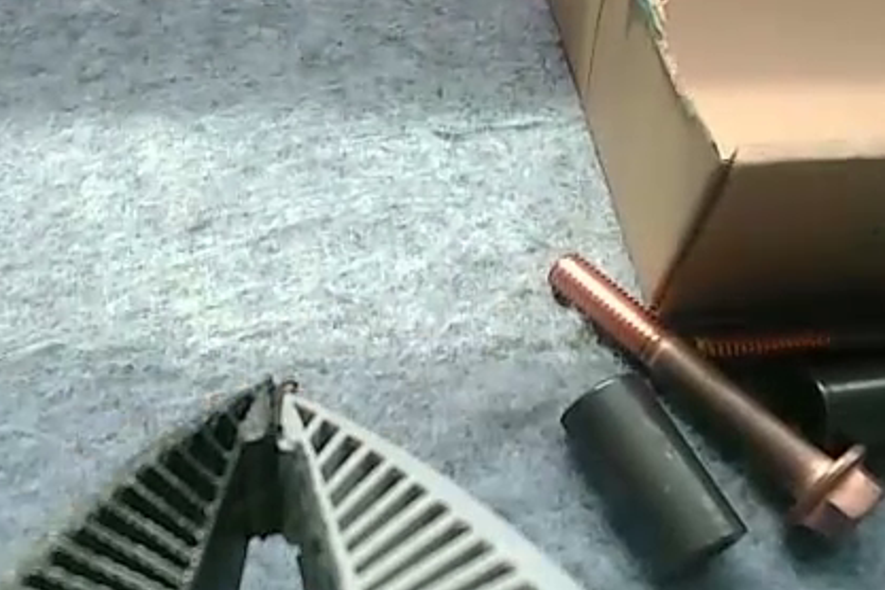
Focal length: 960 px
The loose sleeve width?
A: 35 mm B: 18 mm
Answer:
B
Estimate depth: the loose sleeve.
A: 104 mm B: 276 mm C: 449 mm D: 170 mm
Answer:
D
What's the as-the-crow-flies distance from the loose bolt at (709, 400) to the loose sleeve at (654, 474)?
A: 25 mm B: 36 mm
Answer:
A
